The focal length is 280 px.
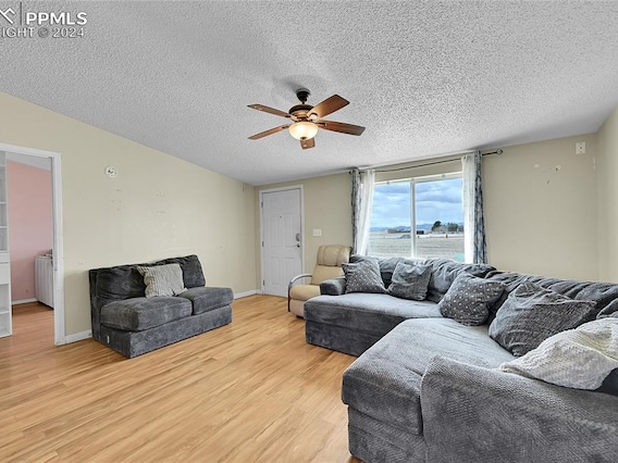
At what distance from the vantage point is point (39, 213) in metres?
5.09

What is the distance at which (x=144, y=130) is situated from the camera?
11.6 feet

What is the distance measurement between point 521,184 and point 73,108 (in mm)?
5379

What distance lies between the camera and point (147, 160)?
13.2 feet

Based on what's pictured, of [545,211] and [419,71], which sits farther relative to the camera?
[545,211]

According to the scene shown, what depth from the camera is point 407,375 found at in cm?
154

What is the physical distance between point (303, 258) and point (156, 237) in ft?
8.18

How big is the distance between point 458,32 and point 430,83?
1.76 feet

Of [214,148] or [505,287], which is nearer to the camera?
[505,287]

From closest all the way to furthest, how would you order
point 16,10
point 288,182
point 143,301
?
1. point 16,10
2. point 143,301
3. point 288,182

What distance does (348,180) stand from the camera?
4.81 m

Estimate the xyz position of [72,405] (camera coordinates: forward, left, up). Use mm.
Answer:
(1989, 1738, -1279)

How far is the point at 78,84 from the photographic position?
2.64 metres

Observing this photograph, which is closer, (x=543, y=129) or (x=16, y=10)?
(x=16, y=10)

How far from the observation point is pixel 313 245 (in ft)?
17.0

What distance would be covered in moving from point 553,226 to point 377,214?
7.11 feet

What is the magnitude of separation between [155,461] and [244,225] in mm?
4427

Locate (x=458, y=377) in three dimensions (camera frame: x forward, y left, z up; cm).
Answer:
(121, -63, -62)

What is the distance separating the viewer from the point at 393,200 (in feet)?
14.8

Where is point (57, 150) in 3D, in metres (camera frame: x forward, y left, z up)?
(3.16, 2.95, 0.95)

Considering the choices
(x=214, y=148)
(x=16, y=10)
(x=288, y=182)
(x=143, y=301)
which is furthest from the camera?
(x=288, y=182)

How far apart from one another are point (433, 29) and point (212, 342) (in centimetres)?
348

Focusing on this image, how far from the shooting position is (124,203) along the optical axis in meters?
3.76
